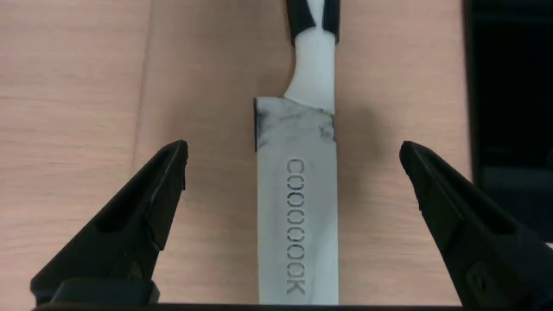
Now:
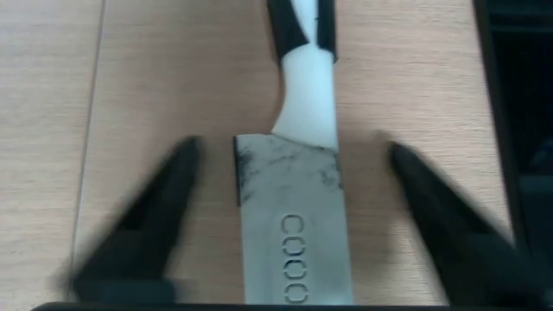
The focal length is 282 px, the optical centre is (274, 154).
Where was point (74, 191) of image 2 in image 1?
[132, 135]
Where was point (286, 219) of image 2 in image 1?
[291, 162]
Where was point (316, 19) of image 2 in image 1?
[322, 6]
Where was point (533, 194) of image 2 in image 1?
[490, 158]
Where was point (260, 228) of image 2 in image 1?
[271, 167]
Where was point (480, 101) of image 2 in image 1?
[458, 81]
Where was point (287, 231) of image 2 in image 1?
[291, 171]
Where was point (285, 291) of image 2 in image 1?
[287, 214]
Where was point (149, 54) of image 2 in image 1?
[189, 31]
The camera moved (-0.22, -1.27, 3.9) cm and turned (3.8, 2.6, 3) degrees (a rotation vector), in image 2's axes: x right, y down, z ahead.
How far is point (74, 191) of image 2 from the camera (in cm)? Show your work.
Match in image 1: (132, 135)
Lens distortion: small
Without the rotation = (132, 135) rotated by (-3.8, -2.6, -3) degrees = (115, 161)
Parallax in x = 115 - 74 = 41 px
Pixels from centre = 115 - 274 = -159 px
Depth = (focal length · move right - pixels from centre · move ahead) / parallax = (282 · (-0.22) - (-159) · 3.9) / 41 = (-62.04 - (-620.1)) / 41 = 558.06 / 41 = 13.6 cm
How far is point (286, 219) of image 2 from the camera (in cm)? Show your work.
Match in image 1: (291, 162)
Lens distortion: small
Without the rotation = (291, 162) rotated by (-3.8, -2.6, -3) degrees = (279, 180)
Parallax in y = 180 - 219 = -39 px
Pixels from centre = 180 - 154 = 26 px
Depth = (focal length · move down - pixels from centre · move ahead) / parallax = (282 · (-1.27) - 26 · 3.9) / (-39) = (-358.14 - 101.4) / (-39) = -459.54 / (-39) = 11.8 cm
